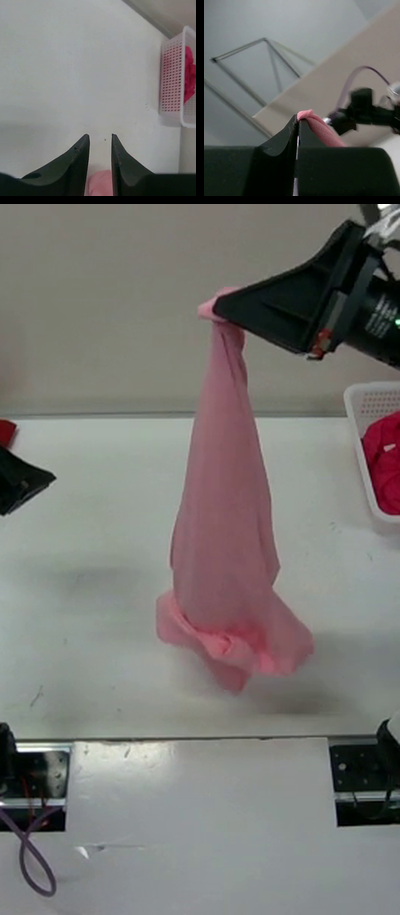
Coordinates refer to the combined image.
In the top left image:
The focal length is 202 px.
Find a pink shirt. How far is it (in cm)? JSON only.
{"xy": [100, 195], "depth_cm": 45.9}
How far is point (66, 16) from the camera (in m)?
0.443
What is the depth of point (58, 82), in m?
0.429
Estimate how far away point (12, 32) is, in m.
0.357
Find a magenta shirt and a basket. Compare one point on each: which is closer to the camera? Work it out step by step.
Magenta shirt: pixel (192, 74), depth: about 81.7 cm
Basket: pixel (171, 82), depth: about 70.7 cm
Comparison: 70.7 < 81.7
Closer: basket
